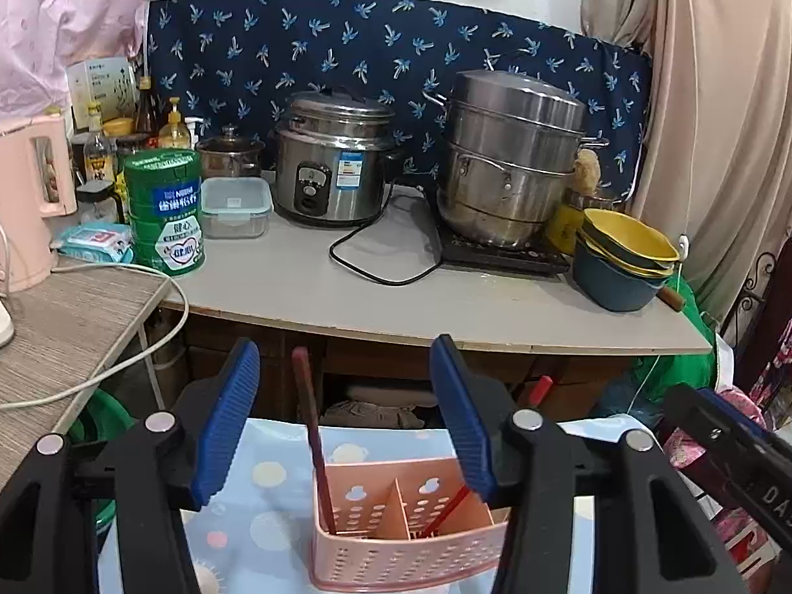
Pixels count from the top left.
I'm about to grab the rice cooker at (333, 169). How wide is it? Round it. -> 26 cm
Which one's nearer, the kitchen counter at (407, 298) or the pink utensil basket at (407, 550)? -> the pink utensil basket
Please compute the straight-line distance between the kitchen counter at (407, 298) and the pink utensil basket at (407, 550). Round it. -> 45 cm
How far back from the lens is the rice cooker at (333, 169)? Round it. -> 76 cm
